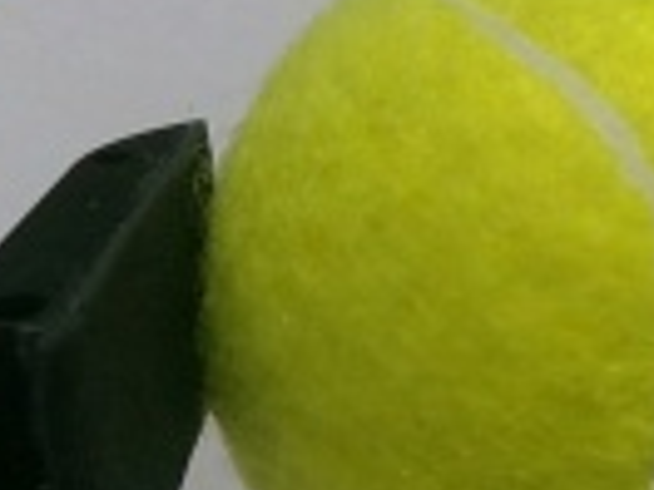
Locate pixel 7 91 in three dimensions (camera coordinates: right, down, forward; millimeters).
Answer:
(-87, -42, 320)

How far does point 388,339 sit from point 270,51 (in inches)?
10.70

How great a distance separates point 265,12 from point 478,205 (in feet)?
0.941

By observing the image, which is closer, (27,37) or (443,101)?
(443,101)

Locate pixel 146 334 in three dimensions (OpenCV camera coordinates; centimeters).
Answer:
(-1.4, 0.7, 9.0)

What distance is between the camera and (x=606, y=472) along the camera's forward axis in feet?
0.200

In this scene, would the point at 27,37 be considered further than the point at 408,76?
Yes

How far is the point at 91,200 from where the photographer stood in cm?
9.4

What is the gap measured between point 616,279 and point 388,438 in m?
0.017

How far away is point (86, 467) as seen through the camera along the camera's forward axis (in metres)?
0.079

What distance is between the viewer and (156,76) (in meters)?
0.322

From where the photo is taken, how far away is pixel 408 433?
65mm

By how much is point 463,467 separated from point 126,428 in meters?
0.032

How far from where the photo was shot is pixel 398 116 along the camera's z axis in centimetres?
6.5

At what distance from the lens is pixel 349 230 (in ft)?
0.217

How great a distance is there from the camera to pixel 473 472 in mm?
64

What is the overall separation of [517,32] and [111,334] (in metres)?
0.038

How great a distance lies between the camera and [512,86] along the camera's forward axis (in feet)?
0.205

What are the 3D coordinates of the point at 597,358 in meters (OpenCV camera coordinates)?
(0.015, 0.007, 0.060)
